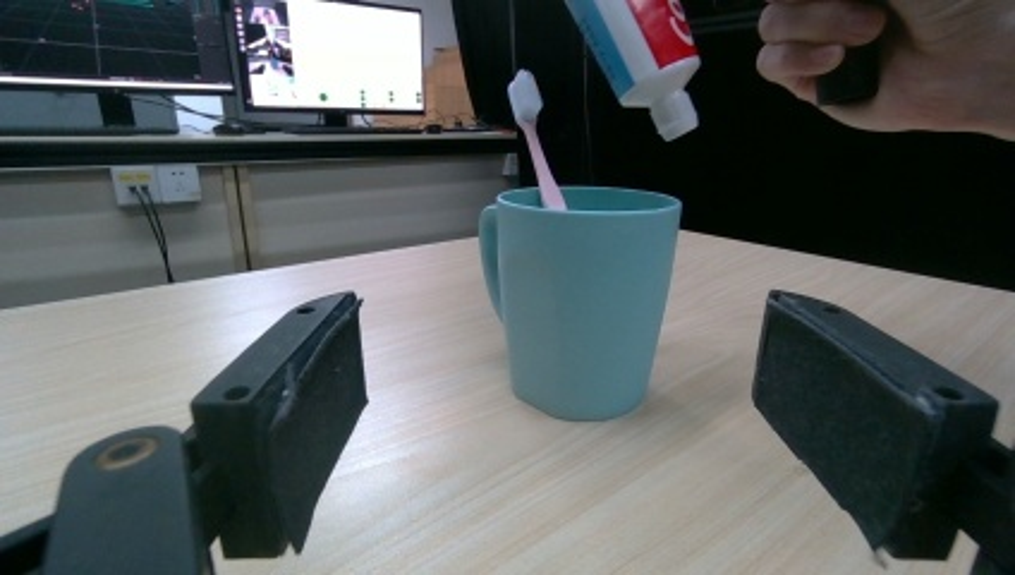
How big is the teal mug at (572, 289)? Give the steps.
Actual size ≈ 12.4 cm
Endpoints: (559, 417), (583, 188)
Size in the image = sqrt((583 - 559)^2 + (417 - 188)^2) = 230 px
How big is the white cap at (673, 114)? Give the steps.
Actual size ≈ 1.9 cm
Endpoints: (665, 97), (684, 136)
Size in the image = sqrt((684 - 665)^2 + (136 - 97)^2) = 43 px
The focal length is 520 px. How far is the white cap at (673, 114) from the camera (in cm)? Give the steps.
Depth = focal length * actual size / size in the image = 520 * 1.9 / 43 = 23.0 cm
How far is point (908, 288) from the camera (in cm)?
44.9
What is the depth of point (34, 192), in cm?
106.9
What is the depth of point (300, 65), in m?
1.611
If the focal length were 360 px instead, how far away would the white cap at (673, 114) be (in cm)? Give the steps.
Depth = focal length * actual size / size in the image = 360 * 1.9 / 43 = 15.9 cm
